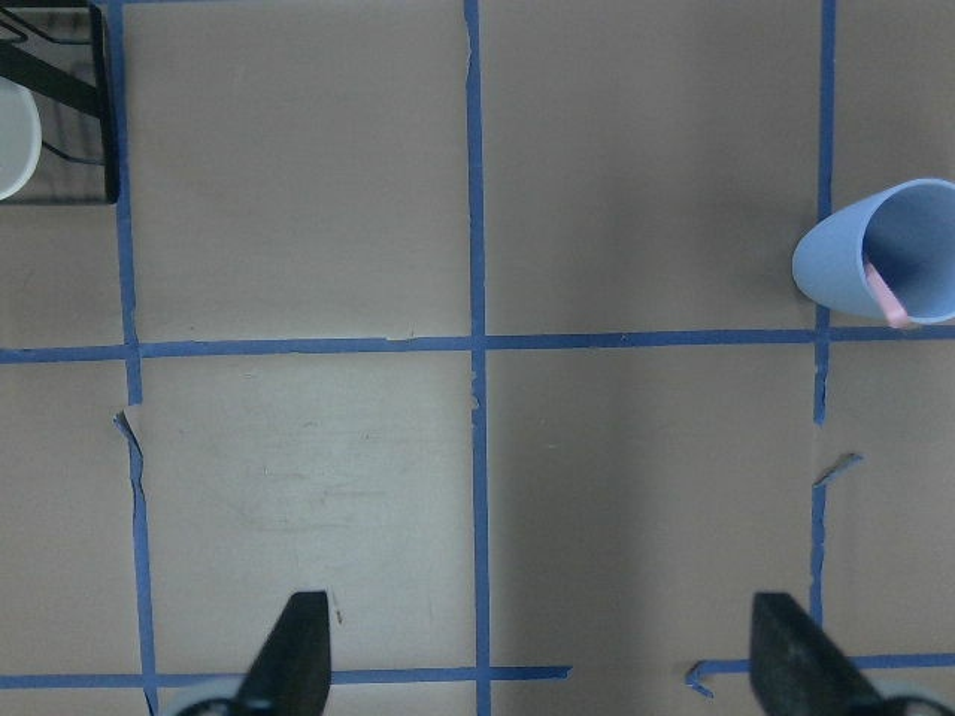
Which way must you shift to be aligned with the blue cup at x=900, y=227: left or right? I'm going with right.
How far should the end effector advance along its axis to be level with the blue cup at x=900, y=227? About 29.5 cm.
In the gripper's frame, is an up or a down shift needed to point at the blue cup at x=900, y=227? Go up.
